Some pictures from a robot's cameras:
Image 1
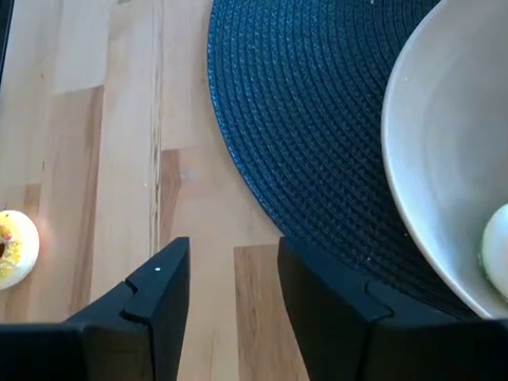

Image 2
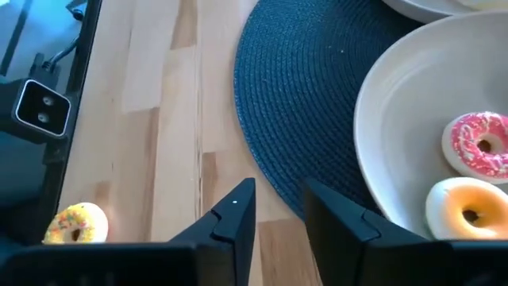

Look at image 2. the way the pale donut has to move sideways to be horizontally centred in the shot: right.
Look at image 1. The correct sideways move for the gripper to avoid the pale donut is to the right.
